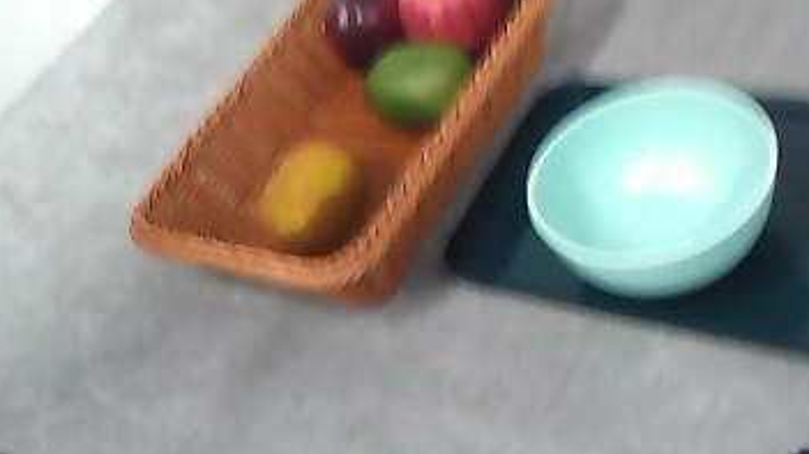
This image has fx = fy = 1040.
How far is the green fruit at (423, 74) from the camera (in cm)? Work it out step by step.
Physical span: about 6.2 cm
Endpoints: (383, 115), (454, 44)
Span in pixels = sqrt((454 - 383)^2 + (115 - 44)^2) = 100 px
Distance from the camera = focal length * physical span / span in pixels = 1040 * 6.2 / 100 = 64.5 cm
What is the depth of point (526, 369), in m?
0.53
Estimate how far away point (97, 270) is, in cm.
72.0
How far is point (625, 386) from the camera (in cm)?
50.1
